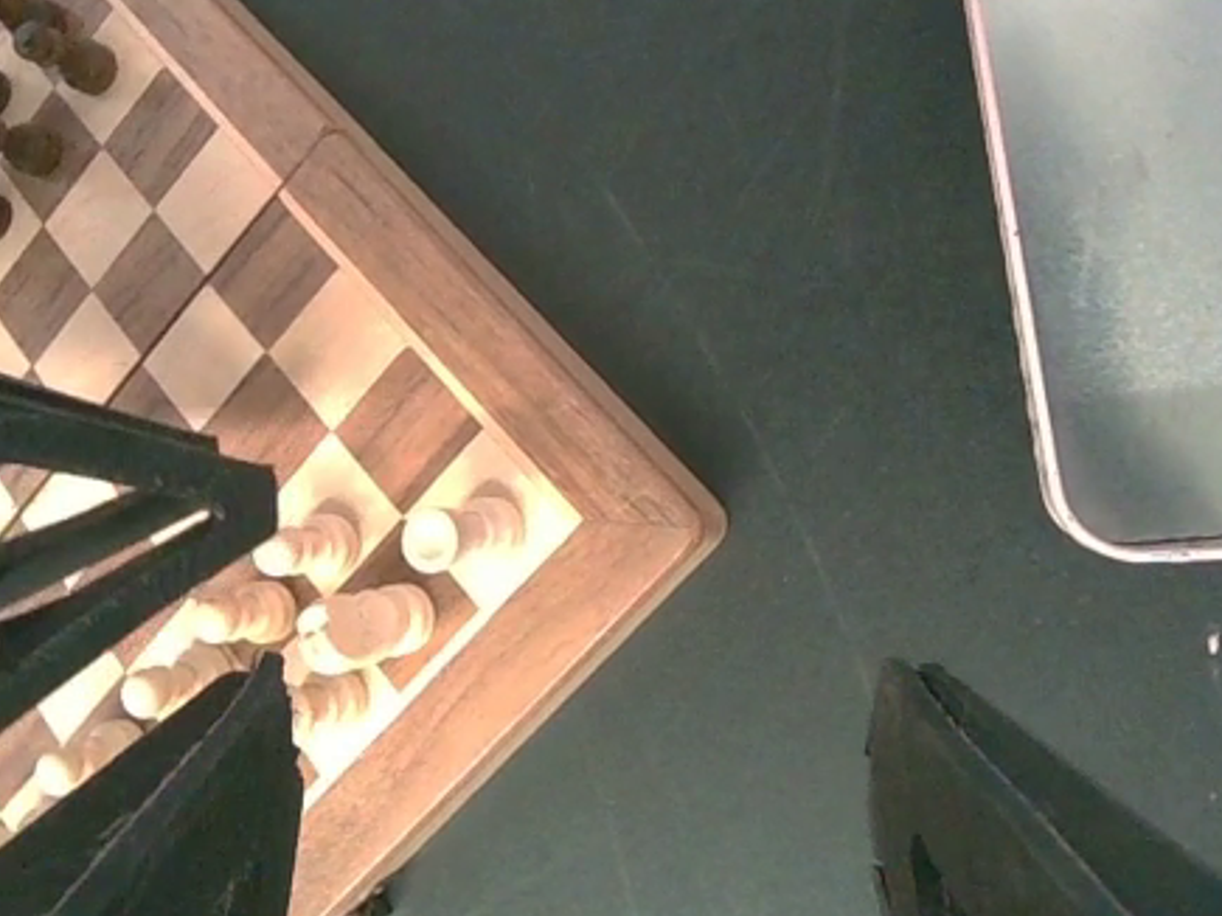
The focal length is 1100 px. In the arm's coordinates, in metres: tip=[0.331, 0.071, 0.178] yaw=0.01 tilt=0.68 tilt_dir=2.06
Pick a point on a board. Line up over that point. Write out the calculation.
Board: at (228, 271)
Where the gripper would land: (842, 584)
Offset right in the image ≈ -0.155 m
Offset up in the image ≈ 0.082 m
Image right, in the arm's axes = (cos(yaw), sin(yaw)) = (cos(0.01), sin(0.01)) = (1.000, 0.010)
Image up, in the arm's axes = (-sin(yaw), cos(yaw)) = (-0.010, 1.000)
Move = offset right · image right + offset up · image up = -0.155 · (1.000, 0.010) + 0.082 · (-0.010, 1.000) = (-0.156, 0.080) m
Goal = tip + move = (0.331, 0.071) + (-0.156, 0.080) = (0.175, 0.151) m
Length of the move = √((-0.156)² + 0.080²) = 0.175 m
Lined up before moving (within 0.02 m)? 0.175 ≥ 0.02, so no
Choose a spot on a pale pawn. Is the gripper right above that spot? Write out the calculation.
Pale pawn: at (439, 538)
Where the gripper would land: (842, 584)
Offset right in the image ≈ -0.076 m
Offset up in the image ≈ 0.012 m
Image right, in the arm's axes = (cos(yaw), sin(yaw)) = (cos(0.01), sin(0.01)) = (1.000, 0.010)
Image up, in the arm's axes = (-sin(yaw), cos(yaw)) = (-0.010, 1.000)
Move = offset right · image right + offset up · image up = -0.076 · (1.000, 0.010) + 0.012 · (-0.010, 1.000) = (-0.076, 0.011) m
Goal = tip + move = (0.331, 0.071) + (-0.076, 0.011) = (0.255, 0.082) m
Length of the move = √((-0.076)² + 0.011²) = 0.077 m
Lined up (within 0.02 m)? 0.077 ≥ 0.02, so no
